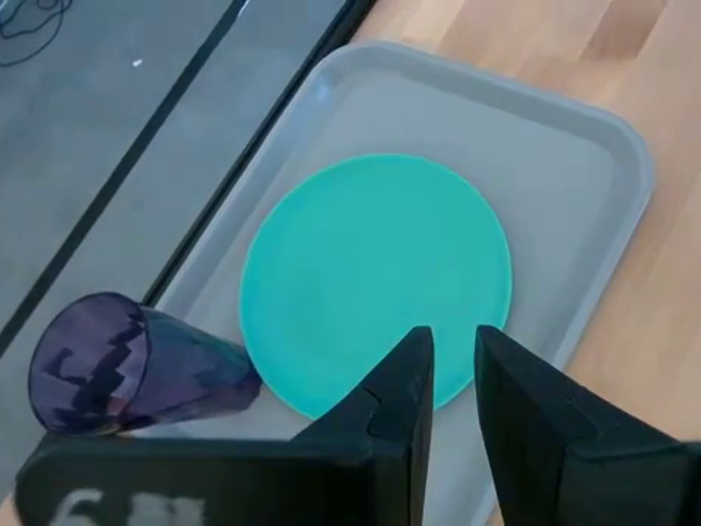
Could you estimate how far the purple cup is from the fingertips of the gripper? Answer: Something like 270 mm.
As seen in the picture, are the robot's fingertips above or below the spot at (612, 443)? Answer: The robot's fingertips appear above the spot at (612, 443) in the picture.
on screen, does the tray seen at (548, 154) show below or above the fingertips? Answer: In the photo, the tray seen at (548, 154) is above the fingertips.
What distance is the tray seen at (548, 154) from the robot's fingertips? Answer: roughly 370 mm
